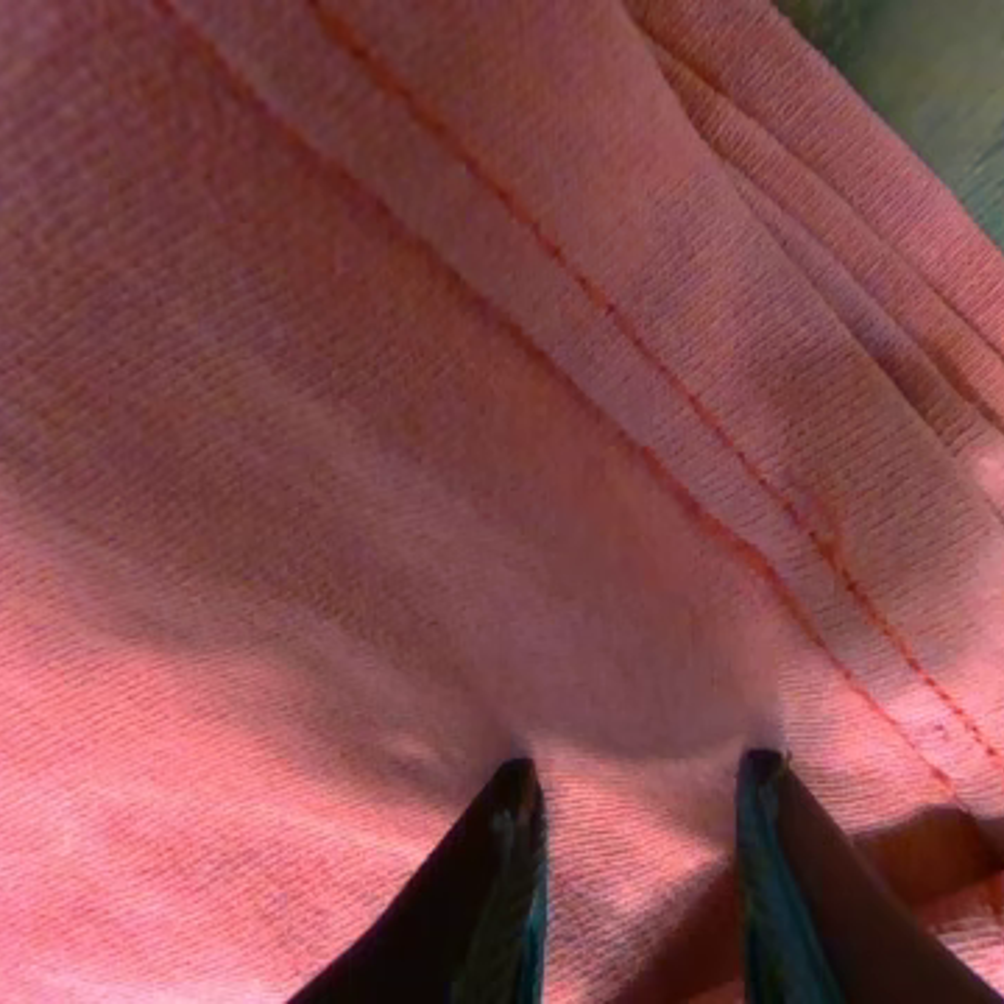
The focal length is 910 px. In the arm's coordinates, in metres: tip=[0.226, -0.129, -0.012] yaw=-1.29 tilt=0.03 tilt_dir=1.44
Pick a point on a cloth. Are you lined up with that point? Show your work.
Cloth: pixel (425, 400)
Where the gripper would land: (634, 830)
Error right in the image ≈ -0.017 m
Error up in the image ≈ 0.048 m
Image right, in the arm's axes = (cos(yaw), sin(yaw)) = (cos(-1.29), sin(-1.29)) = (0.277, -0.961)
Image up, in the arm's axes = (-sin(yaw), cos(yaw)) = (0.961, 0.277)
Move = error right × image right + error up × image up = -0.017 × (0.277, -0.961) + 0.048 × (0.961, 0.277) = (0.041, 0.030) m
New position = tip + move = (0.226, -0.129) + (0.041, 0.030) = (0.267, -0.099) m
Length of the move = √(0.041² + 0.030²) = 0.051 m
Lined up (within 0.02 m)? 0.051 ≥ 0.02, so no
